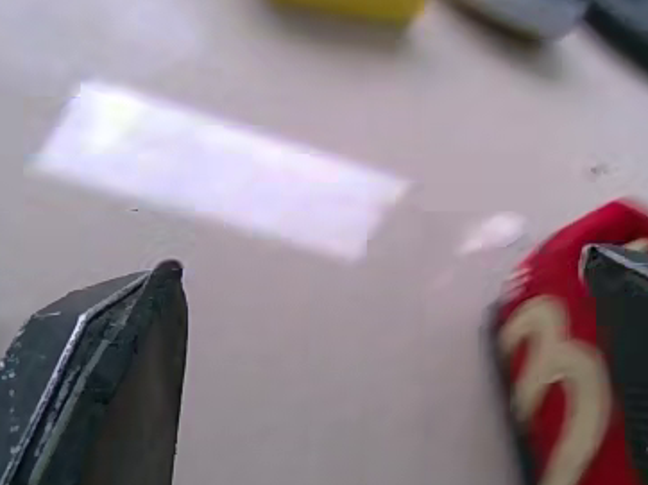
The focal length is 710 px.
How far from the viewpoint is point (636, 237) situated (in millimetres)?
240

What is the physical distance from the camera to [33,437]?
0.199 ft

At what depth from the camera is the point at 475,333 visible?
0.815ft

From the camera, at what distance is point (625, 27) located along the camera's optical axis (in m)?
0.51

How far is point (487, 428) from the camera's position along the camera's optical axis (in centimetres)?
22.1

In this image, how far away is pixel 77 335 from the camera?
0.07 m

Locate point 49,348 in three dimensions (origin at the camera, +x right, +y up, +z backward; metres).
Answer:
(-0.027, -0.010, -0.070)

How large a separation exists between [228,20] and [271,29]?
0.02 metres

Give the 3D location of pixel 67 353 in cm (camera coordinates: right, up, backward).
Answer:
(-2.5, -1.1, -7.0)

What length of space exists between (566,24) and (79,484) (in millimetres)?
462

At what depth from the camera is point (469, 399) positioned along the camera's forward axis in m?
0.23

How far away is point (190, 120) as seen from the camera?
28.5 centimetres

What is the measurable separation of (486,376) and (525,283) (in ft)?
0.14

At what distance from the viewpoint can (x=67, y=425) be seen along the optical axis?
0.06m

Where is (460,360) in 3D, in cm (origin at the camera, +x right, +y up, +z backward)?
(4.6, -3.9, -23.7)

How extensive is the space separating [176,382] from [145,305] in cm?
1.6

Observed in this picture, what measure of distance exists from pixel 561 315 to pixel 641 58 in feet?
1.16
